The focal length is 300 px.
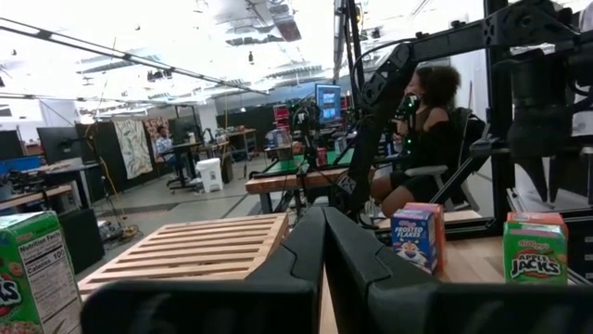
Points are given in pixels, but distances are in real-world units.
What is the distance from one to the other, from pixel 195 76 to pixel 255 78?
1041 mm

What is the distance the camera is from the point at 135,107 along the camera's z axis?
545.0 cm

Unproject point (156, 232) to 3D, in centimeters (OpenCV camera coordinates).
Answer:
(-27.1, 11.9, 56.8)

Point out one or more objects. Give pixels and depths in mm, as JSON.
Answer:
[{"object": "person", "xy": [422, 130], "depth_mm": 1853}]

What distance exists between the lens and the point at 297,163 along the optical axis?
2119mm

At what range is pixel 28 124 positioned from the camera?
4.53m

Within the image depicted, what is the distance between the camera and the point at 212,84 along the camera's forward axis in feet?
18.00

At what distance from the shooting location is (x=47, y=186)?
3383 mm

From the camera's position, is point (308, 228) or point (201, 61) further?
point (201, 61)

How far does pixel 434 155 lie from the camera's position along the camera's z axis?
5.992ft

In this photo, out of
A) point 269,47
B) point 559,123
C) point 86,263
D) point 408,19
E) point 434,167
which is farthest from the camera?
point 269,47

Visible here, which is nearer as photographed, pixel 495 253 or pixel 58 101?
pixel 495 253

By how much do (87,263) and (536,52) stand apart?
4002 mm

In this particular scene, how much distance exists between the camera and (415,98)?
187.2cm

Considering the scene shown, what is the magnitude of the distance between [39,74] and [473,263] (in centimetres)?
603.6

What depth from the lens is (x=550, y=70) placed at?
0.39m

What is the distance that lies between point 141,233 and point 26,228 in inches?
155.40

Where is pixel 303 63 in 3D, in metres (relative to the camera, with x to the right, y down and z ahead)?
(0.089, -1.872, 5.294)
